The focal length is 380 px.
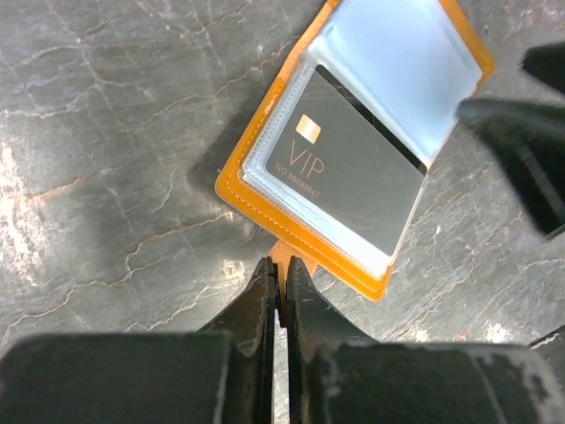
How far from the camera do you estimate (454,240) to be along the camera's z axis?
0.787ft

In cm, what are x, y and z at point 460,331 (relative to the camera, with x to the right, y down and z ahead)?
(12.6, 8.5, 26.0)

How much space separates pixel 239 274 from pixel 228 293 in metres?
0.010

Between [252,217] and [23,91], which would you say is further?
[252,217]

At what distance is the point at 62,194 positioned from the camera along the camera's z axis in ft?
0.454

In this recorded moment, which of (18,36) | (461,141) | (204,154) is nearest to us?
(18,36)

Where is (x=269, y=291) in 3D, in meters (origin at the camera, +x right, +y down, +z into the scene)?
(-0.004, 0.023, 0.107)

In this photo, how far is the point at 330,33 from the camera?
0.169m

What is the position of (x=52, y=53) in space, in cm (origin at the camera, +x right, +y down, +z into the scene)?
(-7.9, -5.5, 13.0)

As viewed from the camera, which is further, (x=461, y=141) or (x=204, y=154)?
(x=461, y=141)

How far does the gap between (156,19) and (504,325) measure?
307 mm

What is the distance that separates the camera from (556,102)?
26.4 centimetres

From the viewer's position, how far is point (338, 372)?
3.2 centimetres

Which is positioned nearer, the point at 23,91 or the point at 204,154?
the point at 23,91

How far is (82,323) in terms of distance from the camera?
5.84 inches

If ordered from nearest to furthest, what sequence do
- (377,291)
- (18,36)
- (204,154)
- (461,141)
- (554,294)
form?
(18,36)
(204,154)
(377,291)
(461,141)
(554,294)

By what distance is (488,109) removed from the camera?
6.99 inches

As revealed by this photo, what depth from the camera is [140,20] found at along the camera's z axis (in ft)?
0.461

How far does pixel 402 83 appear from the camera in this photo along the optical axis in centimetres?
18.8

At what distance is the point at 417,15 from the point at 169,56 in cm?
12.6

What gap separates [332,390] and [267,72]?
6.08 inches

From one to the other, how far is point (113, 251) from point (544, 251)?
0.310 m

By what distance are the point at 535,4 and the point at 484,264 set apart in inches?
6.76
